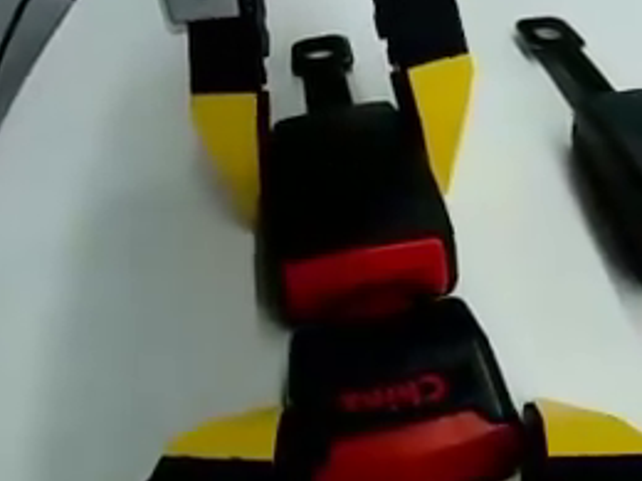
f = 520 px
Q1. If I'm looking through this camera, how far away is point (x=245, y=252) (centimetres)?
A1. ~17.2 centimetres

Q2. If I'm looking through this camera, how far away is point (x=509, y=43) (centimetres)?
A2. ~22.5 centimetres

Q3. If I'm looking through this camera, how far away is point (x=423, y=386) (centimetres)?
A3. ~10.9 centimetres

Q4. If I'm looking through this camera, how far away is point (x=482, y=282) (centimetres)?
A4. ~15.0 centimetres

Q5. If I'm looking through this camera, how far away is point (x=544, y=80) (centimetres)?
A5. ~20.4 centimetres

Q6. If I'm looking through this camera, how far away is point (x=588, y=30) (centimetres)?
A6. ~22.5 centimetres

